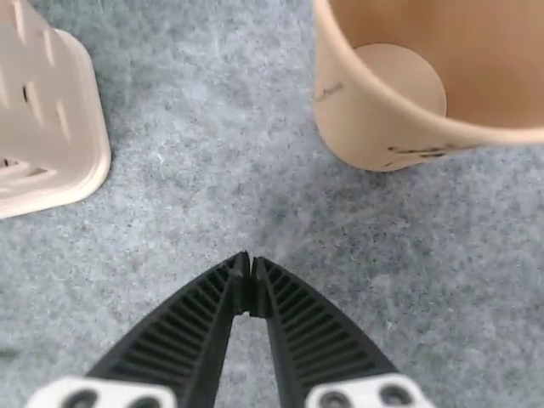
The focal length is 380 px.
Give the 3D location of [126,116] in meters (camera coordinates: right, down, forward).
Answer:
(-0.058, -0.034, 0.158)

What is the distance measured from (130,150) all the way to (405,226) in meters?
0.113

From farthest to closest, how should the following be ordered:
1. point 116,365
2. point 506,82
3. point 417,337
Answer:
point 417,337 → point 506,82 → point 116,365

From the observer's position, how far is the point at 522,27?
4.34 inches

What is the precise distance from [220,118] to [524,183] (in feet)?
0.401

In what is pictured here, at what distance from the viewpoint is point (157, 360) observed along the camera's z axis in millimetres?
84

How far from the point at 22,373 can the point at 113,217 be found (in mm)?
69

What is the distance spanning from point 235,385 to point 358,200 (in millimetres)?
85

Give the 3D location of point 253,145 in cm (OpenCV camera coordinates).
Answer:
(-0.6, -2.2, 15.5)

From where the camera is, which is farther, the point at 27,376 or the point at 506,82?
the point at 27,376

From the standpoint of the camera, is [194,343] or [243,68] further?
[243,68]

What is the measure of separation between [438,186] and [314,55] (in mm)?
72

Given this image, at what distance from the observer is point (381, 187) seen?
0.151 metres

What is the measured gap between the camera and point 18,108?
0.360ft

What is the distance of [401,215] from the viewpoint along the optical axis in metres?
0.150

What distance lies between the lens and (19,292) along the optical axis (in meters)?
0.152

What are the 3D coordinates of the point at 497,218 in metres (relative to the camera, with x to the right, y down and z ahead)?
(0.088, 0.007, 0.150)

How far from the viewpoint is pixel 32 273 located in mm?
153

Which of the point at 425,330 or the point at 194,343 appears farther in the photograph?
the point at 425,330

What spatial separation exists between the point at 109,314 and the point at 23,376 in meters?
0.041

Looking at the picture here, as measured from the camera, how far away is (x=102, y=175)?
0.511 feet

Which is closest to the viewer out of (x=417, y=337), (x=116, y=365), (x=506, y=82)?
(x=116, y=365)

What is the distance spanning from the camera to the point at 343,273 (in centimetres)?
14.9
